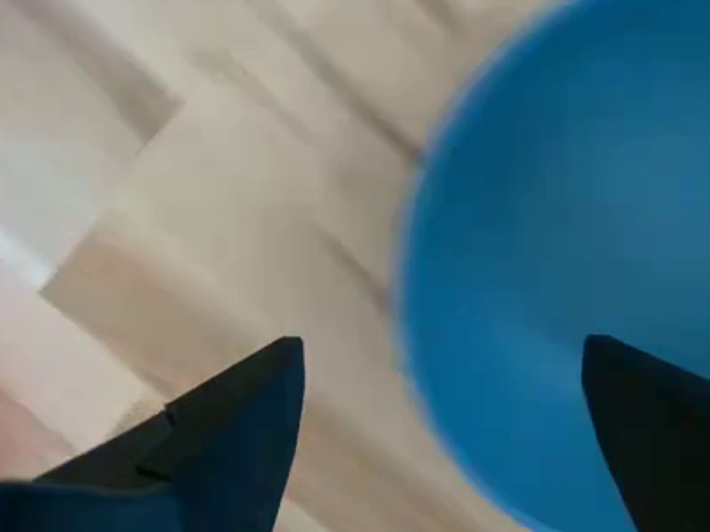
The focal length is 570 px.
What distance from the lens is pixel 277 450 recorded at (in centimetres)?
9.0

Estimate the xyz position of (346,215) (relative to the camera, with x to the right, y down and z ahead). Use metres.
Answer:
(-0.003, -0.018, 0.207)

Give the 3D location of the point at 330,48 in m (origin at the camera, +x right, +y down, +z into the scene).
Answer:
(-0.008, -0.074, 0.196)

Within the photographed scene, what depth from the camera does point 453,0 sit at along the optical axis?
19.0 centimetres

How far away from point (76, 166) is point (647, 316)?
200 millimetres

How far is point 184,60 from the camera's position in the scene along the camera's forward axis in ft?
0.65

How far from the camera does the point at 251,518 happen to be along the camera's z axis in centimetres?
7.9

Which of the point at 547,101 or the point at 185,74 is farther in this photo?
the point at 185,74

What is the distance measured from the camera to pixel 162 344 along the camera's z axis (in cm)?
22.0

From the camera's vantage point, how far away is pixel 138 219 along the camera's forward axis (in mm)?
211

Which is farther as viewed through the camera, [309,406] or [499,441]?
[309,406]

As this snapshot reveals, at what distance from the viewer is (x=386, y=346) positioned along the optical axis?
0.22 meters

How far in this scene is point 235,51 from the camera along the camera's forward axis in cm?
19.8

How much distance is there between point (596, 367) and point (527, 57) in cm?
7.7

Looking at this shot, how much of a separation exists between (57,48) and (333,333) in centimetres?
13.7

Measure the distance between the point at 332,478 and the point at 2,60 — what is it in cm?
19.1

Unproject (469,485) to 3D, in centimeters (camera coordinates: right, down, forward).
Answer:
(4.6, 8.8, 22.6)

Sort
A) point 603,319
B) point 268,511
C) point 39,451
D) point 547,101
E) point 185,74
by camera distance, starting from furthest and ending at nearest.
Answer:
point 39,451, point 185,74, point 603,319, point 547,101, point 268,511

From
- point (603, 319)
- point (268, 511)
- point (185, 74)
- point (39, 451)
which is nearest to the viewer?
point (268, 511)

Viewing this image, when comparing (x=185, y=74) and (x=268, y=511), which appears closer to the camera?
(x=268, y=511)

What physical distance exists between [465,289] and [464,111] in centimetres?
5.1

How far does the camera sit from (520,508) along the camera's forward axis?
0.475 ft

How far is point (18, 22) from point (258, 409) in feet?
0.61
